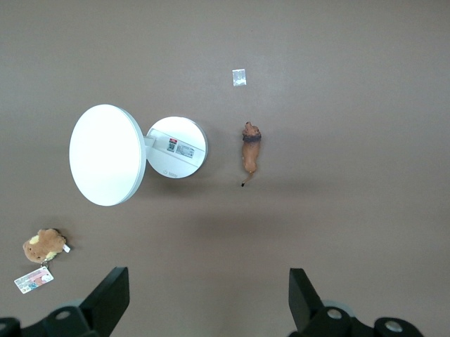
the brown plush, width
Measure in centimeters.
Answer: 5.9
What's the 3D distance the white round-based stand near (x=176, y=147) to the lion statue near (x=249, y=151)? Measure in centimeters.
Answer: 14.1
i need the depth for the brown plush
Measure in centimeters.
Answer: 57.2
Measure longest side of the brown plush. Measure in centimeters.
Answer: 8.4
Tell me the distance from the camera to the lion statue. Measure in centimeters.
Answer: 48.7
What's the depth to the white round-based stand? Measure in centimeters.
Answer: 52.0
